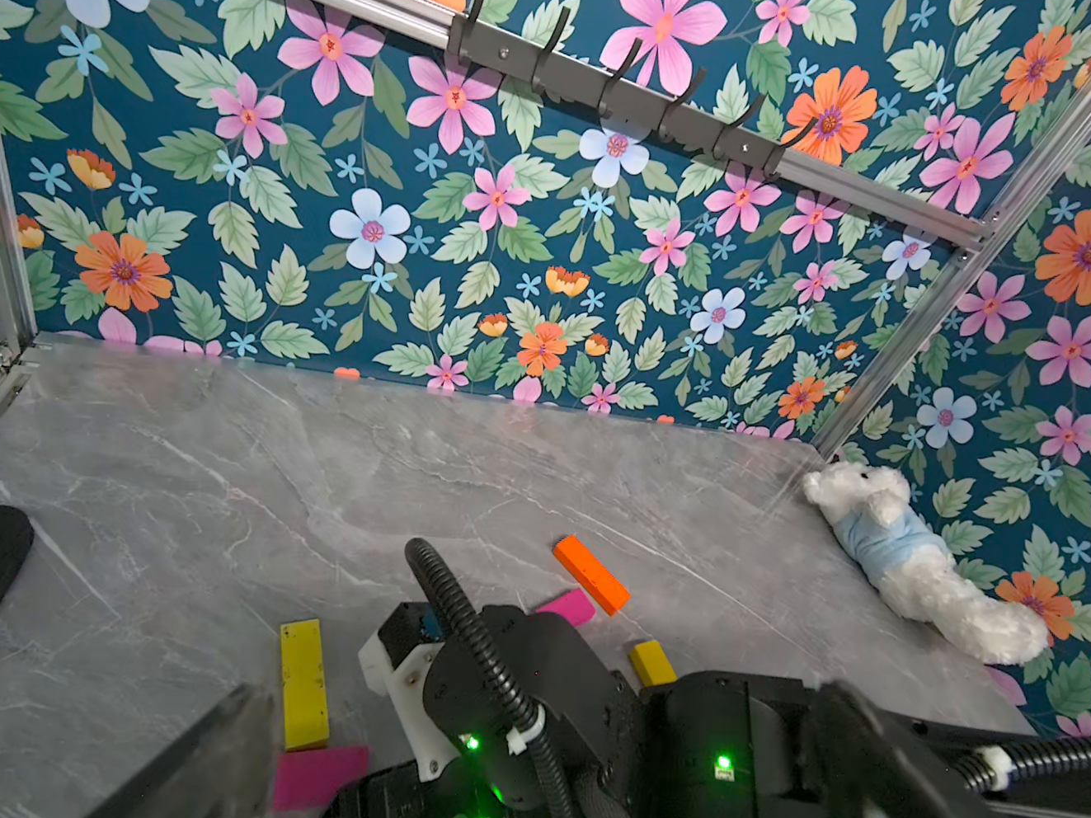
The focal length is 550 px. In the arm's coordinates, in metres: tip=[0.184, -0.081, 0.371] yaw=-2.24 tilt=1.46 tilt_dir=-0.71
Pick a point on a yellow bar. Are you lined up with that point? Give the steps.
Yellow bar: pixel (303, 634)
Where the gripper would land if it went straight down: below the picture
Gap right in the picture ≈ -0.089 m
Gap up in the picture ≈ 0.217 m
Picture right, in the arm's axes = (cos(yaw), sin(yaw)) = (cos(-2.24), sin(-2.24)) = (-0.620, -0.784)
Picture up, in the arm's axes = (-sin(yaw), cos(yaw)) = (0.784, -0.620)
Move = gap right × picture right + gap up × picture up = -0.089 × (-0.620, -0.784) + 0.217 × (0.784, -0.620) = (0.225, -0.065) m
New position = tip + move = (0.184, -0.081) + (0.225, -0.065) = (0.409, -0.146) m
Distance to move = √(0.225² + (-0.065)²) = 0.234 m
Lined up (within 0.02 m)? 0.234 ≥ 0.02, so no
